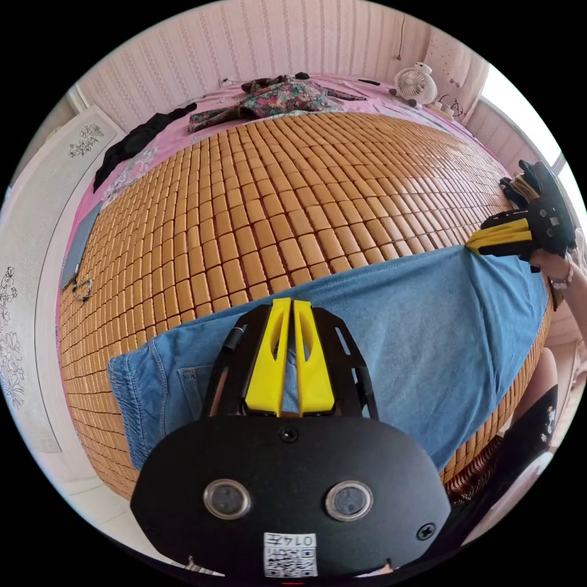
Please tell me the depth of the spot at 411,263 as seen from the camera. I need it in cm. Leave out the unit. 16.9
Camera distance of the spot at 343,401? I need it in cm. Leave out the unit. 6.1
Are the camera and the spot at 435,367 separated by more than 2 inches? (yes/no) yes
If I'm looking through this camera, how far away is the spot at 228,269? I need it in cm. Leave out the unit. 18.0
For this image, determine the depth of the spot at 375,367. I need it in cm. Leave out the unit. 14.4
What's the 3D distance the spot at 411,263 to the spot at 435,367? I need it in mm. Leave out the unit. 119
